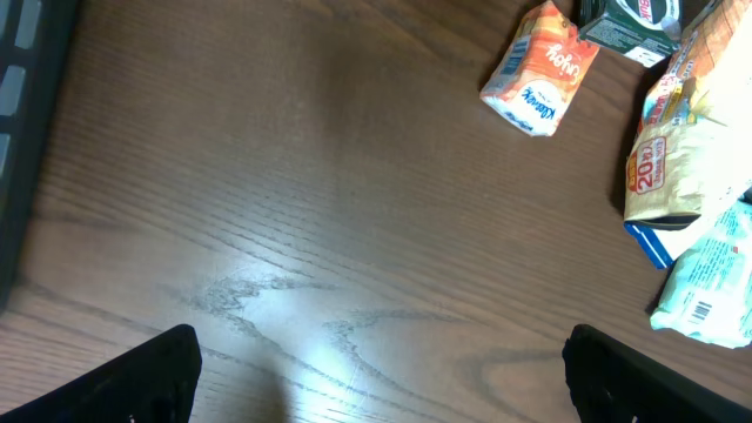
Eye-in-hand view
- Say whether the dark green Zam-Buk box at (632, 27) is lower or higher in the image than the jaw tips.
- In the image, the dark green Zam-Buk box at (632, 27) appears higher than the jaw tips.
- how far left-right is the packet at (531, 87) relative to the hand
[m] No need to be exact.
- Roughly 0.10 meters right.
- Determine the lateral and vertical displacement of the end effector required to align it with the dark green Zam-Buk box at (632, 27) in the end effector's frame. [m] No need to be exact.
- Move the gripper 0.16 meters right and 0.07 meters up.
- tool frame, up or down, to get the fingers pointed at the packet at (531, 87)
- For pointing at the packet at (531, 87), the required vertical shift in the tool frame is up.
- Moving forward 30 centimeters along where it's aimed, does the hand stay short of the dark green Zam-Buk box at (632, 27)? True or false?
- False.
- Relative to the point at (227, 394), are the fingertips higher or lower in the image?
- The fingertips are higher in the image.
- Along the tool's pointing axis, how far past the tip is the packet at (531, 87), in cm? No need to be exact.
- Roughly 18 centimeters ahead of the tips.
